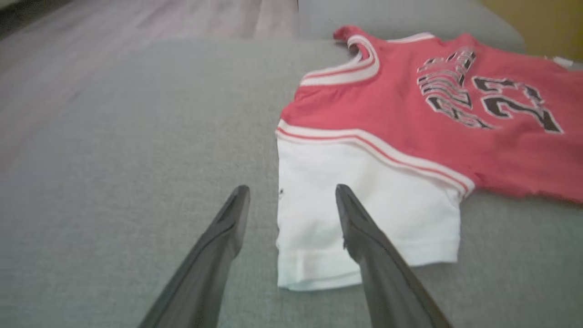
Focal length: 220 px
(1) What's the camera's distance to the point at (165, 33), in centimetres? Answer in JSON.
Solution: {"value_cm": 122.0}
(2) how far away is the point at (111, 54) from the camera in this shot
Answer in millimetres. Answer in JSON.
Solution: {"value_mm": 1062}
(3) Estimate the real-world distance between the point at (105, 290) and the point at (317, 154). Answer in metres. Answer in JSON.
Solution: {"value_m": 0.167}
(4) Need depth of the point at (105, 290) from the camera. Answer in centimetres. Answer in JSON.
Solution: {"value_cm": 13.0}
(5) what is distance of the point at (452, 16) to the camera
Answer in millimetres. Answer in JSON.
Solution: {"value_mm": 540}
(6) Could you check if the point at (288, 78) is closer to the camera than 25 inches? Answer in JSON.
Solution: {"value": true}
